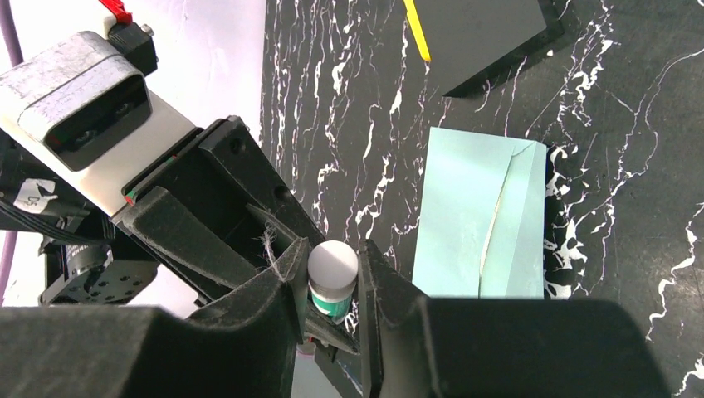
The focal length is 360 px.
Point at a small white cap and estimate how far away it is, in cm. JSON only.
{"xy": [333, 261], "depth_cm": 13.1}
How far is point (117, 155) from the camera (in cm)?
15.9
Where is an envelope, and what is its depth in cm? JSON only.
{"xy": [482, 203], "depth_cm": 33.1}
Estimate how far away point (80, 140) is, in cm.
13.5
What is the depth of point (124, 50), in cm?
13.5
